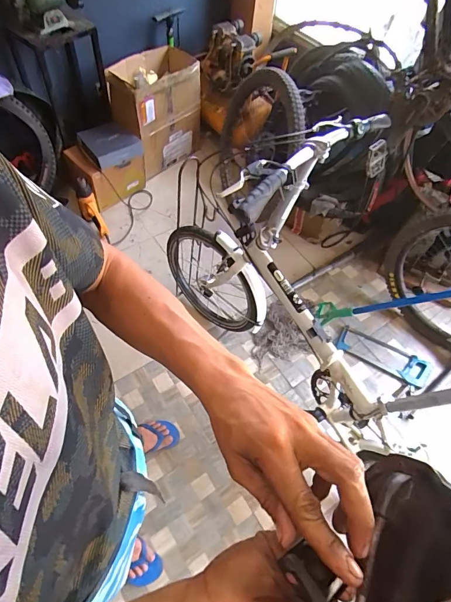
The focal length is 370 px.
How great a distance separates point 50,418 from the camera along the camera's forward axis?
263mm

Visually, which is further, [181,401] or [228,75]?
[228,75]

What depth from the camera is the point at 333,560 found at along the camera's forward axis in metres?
0.239

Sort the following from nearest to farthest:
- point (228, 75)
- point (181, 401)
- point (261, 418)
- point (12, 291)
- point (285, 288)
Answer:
1. point (12, 291)
2. point (261, 418)
3. point (285, 288)
4. point (181, 401)
5. point (228, 75)

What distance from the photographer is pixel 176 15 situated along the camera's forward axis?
1.680m

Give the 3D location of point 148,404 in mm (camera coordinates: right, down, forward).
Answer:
(-296, 392, 1392)

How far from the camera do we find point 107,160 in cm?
163.0

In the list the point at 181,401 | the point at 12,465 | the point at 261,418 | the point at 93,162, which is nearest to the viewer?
the point at 12,465

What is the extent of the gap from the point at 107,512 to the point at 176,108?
6.051ft

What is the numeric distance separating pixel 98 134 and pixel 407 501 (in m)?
1.802

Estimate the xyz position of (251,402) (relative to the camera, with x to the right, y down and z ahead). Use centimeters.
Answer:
(2.1, 8.4, 30.9)

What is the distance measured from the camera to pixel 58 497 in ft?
0.914

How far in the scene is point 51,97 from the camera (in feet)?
5.128

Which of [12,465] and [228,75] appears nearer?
[12,465]

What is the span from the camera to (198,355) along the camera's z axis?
13.93 inches

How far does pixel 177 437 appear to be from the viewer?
4.360ft

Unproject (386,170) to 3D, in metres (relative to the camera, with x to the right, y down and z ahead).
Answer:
(0.639, -0.522, 1.497)

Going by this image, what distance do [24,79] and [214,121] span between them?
94.8 cm

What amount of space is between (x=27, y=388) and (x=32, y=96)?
1.764 meters

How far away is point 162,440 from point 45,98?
1.518m

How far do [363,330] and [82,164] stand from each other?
4.830ft

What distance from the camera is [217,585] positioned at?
26.4cm
